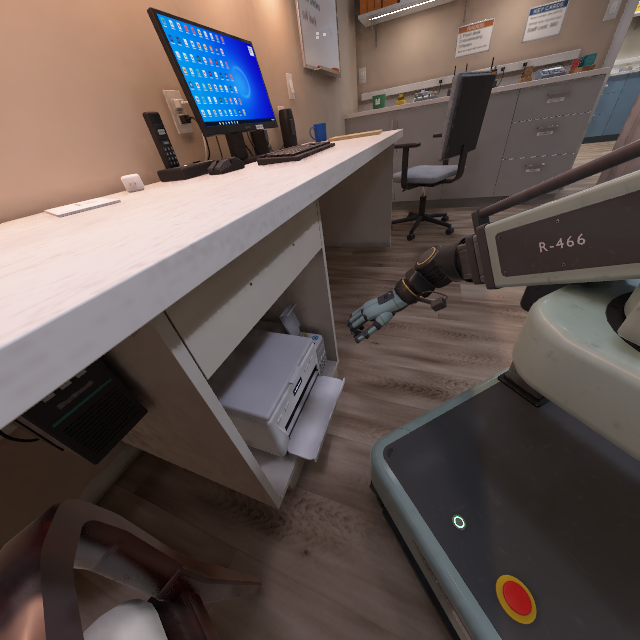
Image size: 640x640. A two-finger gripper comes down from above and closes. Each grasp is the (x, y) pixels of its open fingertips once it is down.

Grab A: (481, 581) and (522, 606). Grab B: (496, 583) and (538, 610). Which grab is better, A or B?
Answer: B

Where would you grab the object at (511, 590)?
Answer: [[500, 570], [535, 629]]

